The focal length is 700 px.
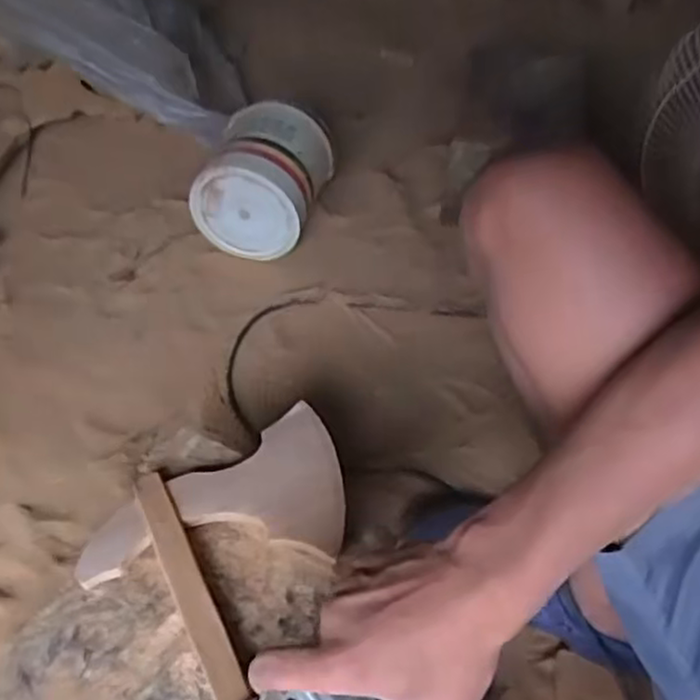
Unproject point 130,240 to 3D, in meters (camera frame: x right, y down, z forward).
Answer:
(-0.357, -0.177, 1.111)

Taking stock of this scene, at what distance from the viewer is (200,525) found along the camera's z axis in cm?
60.3

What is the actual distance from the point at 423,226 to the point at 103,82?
1.992 ft

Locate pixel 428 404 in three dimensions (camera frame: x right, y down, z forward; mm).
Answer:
(102, 72, 959)

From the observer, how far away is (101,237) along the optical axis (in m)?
1.135

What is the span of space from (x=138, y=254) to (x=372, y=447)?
19.33 inches

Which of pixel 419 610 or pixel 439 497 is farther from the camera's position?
pixel 439 497

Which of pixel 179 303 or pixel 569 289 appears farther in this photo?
pixel 179 303

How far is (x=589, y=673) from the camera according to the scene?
27.85 inches

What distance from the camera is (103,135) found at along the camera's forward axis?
4.236ft

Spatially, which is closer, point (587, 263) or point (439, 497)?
point (587, 263)

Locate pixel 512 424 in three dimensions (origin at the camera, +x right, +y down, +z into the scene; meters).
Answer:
(0.210, 0.097, 0.946)

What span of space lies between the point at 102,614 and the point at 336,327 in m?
0.564

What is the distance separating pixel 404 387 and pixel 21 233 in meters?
0.671

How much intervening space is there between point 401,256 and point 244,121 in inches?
12.89

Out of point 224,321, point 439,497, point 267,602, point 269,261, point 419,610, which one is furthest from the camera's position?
point 269,261

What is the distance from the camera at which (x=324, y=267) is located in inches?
43.61

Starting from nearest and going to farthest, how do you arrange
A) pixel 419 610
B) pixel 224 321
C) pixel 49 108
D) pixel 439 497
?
pixel 419 610
pixel 439 497
pixel 224 321
pixel 49 108

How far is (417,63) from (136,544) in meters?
1.382

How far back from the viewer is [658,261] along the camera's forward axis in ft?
1.450

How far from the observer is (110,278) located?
1.077 m

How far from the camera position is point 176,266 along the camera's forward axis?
3.506ft

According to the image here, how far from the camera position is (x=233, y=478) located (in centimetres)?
62.3
